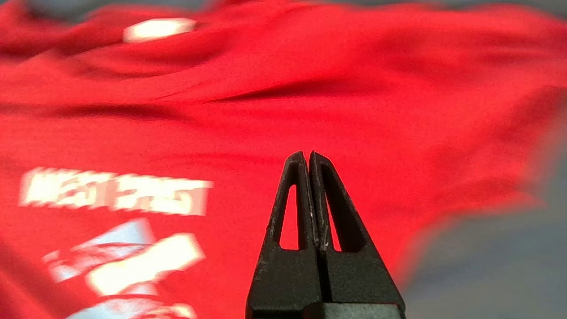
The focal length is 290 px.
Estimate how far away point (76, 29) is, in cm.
20.1
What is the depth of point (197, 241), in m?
0.21
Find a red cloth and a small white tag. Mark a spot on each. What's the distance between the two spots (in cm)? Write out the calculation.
Red cloth: pixel (414, 89), depth ≈ 20.1 cm
Small white tag: pixel (154, 29), depth ≈ 19.6 cm
Difference across the image ≈ 18.7 cm
Depth difference = 20.1 - 19.6 = 0.5 cm
Distance = sqrt(difference across the image^2 + depth difference^2) = sqrt(18.7^2 + 0.5^2) = 18.7 cm
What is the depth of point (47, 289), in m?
0.23
